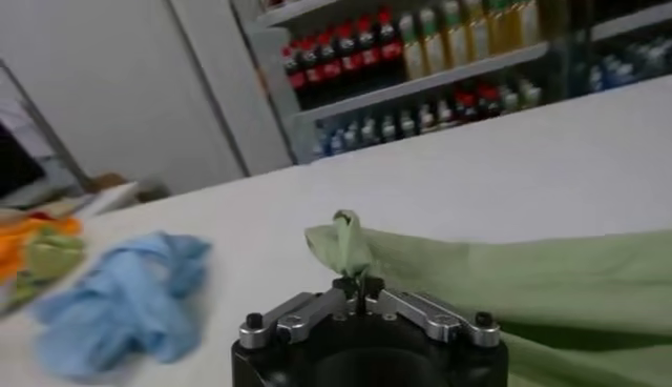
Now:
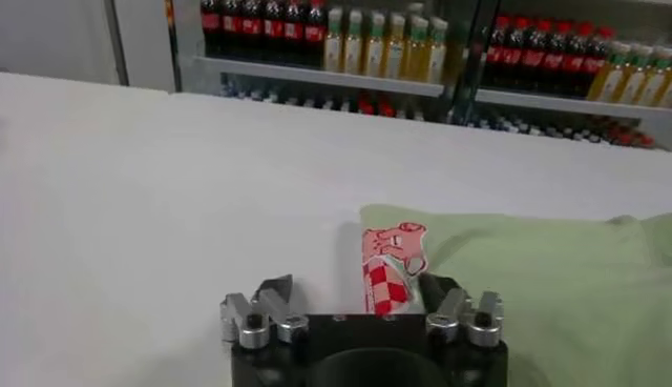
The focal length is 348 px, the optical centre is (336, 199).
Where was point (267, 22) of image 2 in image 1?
[345, 59]
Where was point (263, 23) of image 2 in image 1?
[341, 61]
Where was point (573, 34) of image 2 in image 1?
out of view
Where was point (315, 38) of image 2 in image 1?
[394, 53]
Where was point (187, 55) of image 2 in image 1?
[287, 115]
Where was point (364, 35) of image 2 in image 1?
[441, 29]
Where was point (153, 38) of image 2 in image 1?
[250, 110]
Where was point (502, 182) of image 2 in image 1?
out of view
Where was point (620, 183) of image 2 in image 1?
out of view
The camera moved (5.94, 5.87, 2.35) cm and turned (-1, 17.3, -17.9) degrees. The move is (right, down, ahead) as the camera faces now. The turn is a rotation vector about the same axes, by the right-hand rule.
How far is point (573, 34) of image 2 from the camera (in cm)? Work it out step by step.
Same point in image 1: out of view, so can't triangulate
Estimated depth ≈ 115.7 cm
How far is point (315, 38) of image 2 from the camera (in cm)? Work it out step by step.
Same point in image 1: (394, 53)
Lens distortion: small
Corrected for the turn = (394, 53) rotated by (1, -17.3, 17.9) degrees = (332, 58)
Disparity in y = 58 - 38 = 20 px
Pixels from centre = 58 - 199 = -141 px
Depth = (focal length · move down - pixels from centre · move ahead) / disparity = (348 · 5.87 - (-141) · 2.35) / 20 = (2042.76 - (-331.35)) / 20 = 2374.11 / 20 = 118.7 cm
